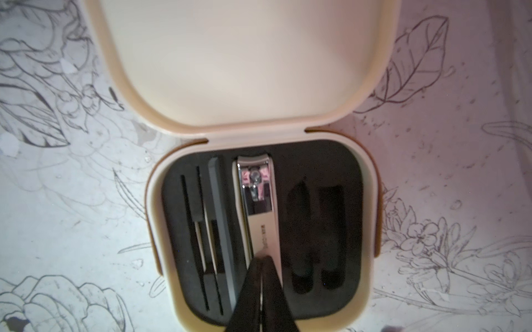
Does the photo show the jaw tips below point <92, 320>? no
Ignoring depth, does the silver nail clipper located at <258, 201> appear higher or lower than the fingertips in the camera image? higher
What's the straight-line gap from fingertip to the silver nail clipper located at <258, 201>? approx 3.5 centimetres
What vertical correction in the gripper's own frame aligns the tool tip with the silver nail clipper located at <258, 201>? up by 3.4 centimetres
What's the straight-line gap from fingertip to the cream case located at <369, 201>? approx 6.1 centimetres
